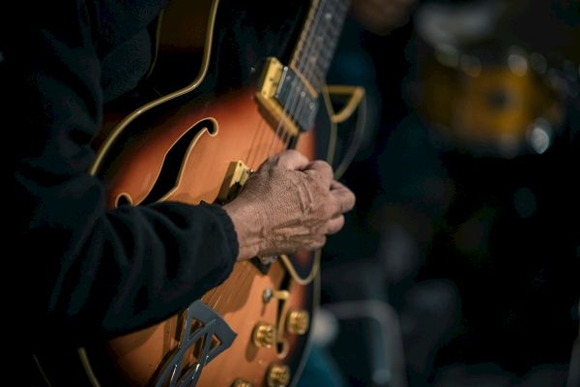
The distance from the camera to the f-hole near (176,162) is 0.825 metres.
